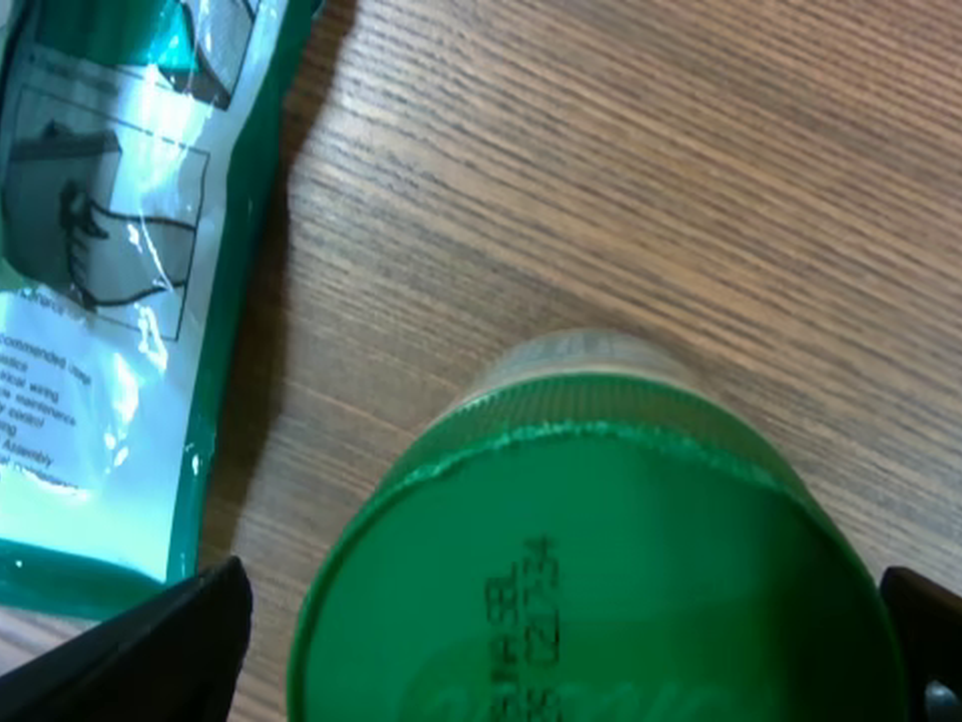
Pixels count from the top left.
the green lid near column 596, row 570 from fingertips, gripper axes:
0.4 cm right, 2.3 cm up, 1.9 cm back
finger alignment to the package near column 75, row 362:
10.2 cm left, 1.5 cm up
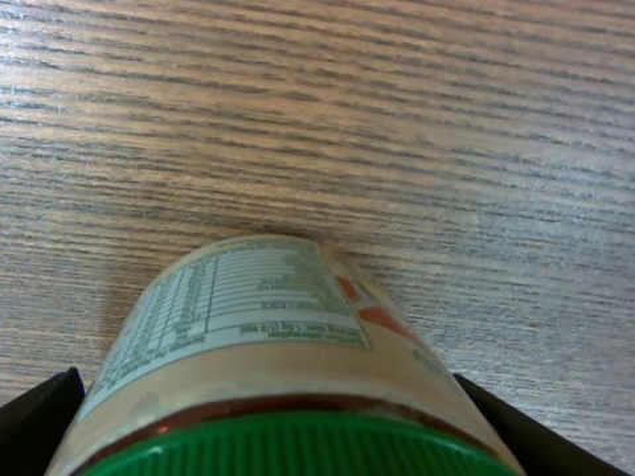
the jar near column 271, row 376 from fingertips, gripper axes:
0.2 cm right, 3.3 cm up, 3.1 cm back
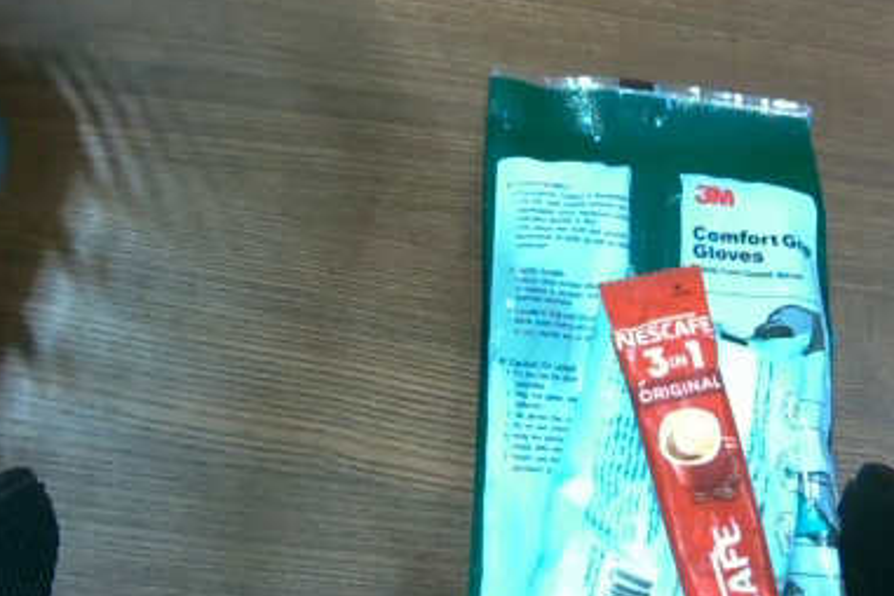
the barcode near column 630, row 590 from fingertips, gripper axes:
5.2 cm right, 11.6 cm down, 8.3 cm forward
